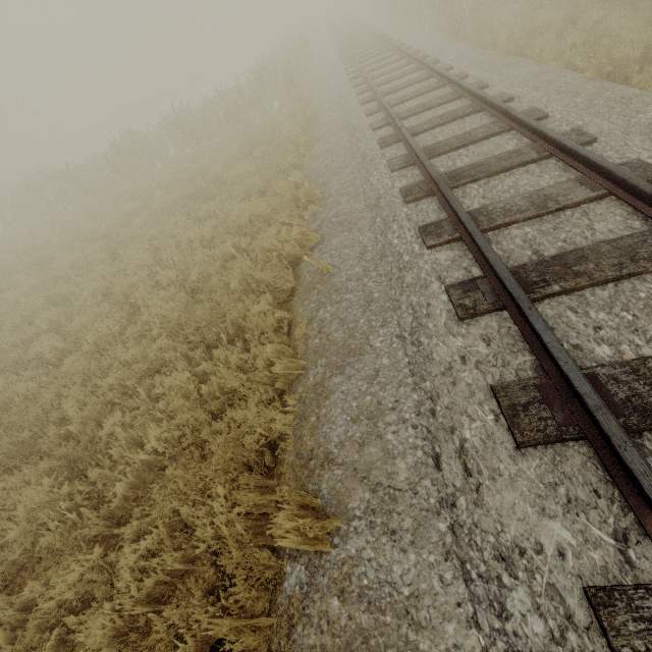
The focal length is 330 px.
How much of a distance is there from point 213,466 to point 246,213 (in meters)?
5.26

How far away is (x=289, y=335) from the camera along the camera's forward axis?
455cm

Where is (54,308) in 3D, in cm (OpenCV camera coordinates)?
(-562, -37, 675)

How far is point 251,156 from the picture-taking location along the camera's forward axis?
10.9 metres

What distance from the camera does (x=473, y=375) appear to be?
266 centimetres

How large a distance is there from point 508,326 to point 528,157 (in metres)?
3.03

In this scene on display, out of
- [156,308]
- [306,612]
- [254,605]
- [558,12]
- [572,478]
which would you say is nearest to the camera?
[572,478]

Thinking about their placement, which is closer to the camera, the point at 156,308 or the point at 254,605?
the point at 254,605

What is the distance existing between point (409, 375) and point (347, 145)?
672cm

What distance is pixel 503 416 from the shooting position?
7.72 ft

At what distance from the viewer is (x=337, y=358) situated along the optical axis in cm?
348

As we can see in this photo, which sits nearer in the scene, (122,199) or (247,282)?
(247,282)

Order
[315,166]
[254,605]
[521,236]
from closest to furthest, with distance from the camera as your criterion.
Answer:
[254,605]
[521,236]
[315,166]

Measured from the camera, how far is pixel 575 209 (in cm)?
356

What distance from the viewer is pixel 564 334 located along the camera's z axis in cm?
263

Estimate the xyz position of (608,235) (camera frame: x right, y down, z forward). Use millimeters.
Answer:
(2747, -876, 3168)

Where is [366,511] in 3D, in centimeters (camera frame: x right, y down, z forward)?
(29, 136, 239)

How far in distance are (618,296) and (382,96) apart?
7828mm

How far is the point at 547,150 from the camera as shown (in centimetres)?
438

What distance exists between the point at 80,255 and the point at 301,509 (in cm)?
1099

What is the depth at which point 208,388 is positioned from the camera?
4090mm

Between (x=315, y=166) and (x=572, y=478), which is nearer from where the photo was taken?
(x=572, y=478)
